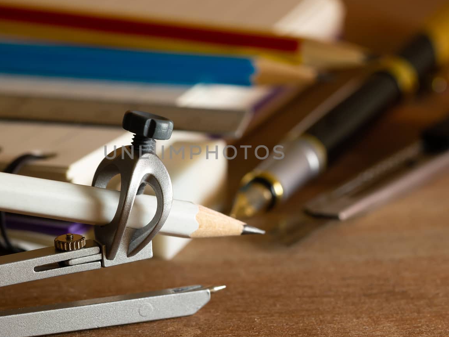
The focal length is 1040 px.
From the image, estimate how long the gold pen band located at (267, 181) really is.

0.4 inches

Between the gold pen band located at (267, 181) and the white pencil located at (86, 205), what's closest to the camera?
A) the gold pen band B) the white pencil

B) the white pencil

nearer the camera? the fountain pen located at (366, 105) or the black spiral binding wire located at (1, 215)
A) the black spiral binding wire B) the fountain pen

A) the black spiral binding wire

